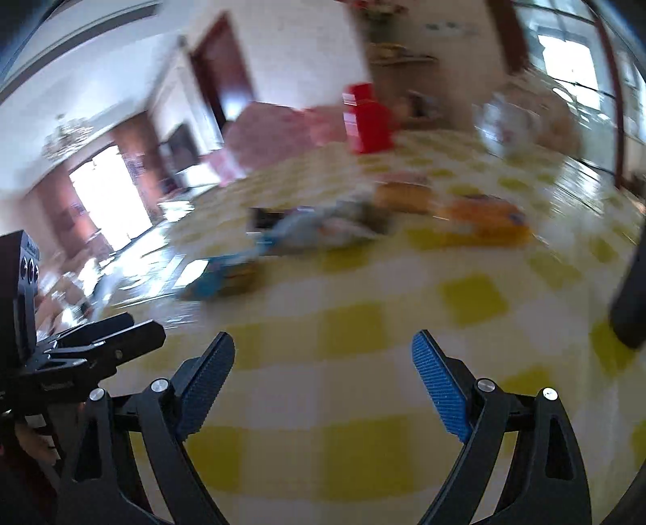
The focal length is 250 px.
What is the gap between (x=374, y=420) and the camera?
5.63 inches

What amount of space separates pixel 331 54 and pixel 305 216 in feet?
4.469

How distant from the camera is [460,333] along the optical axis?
0.176m

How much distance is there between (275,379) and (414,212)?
0.299 m

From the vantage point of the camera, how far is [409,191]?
34.2cm

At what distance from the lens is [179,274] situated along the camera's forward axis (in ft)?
1.331

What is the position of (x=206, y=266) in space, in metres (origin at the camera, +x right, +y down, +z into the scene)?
(-0.154, -0.002, 0.302)

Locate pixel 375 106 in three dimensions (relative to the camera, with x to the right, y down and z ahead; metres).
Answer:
(0.159, -0.505, 0.649)

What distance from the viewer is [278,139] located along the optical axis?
128.5 centimetres

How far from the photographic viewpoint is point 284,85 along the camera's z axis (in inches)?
54.78

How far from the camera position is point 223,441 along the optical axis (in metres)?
0.149

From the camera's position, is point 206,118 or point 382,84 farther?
point 206,118

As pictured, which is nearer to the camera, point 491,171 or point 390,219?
point 390,219

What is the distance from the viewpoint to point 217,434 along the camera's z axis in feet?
0.506

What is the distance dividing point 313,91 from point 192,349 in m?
1.625

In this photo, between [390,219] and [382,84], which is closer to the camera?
[390,219]

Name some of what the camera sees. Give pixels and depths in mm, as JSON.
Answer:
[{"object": "orange packets", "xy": [484, 222], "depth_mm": 240}, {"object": "blue packet", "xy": [226, 275], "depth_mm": 298}]

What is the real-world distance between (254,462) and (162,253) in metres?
0.568
